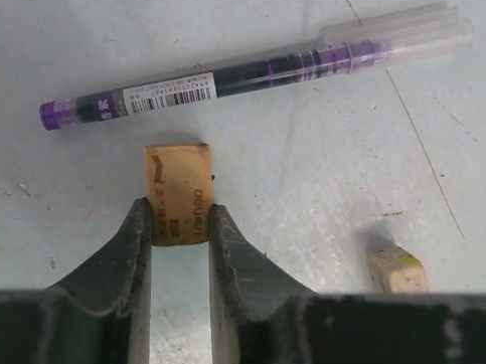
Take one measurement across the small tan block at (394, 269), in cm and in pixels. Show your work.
True size ~ 1.8 cm
Edges: (369, 269), (423, 269)
Size in pixels = 423 - 369 = 54 px
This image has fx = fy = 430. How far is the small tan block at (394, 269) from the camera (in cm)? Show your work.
Depth = focal length * true size / size in pixels = 430 * 1.8 / 54 = 14.3 cm
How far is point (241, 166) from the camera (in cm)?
15.1
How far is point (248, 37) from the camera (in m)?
0.146
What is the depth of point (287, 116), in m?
0.149
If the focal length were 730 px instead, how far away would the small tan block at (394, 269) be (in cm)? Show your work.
Depth = focal length * true size / size in pixels = 730 * 1.8 / 54 = 24.3 cm
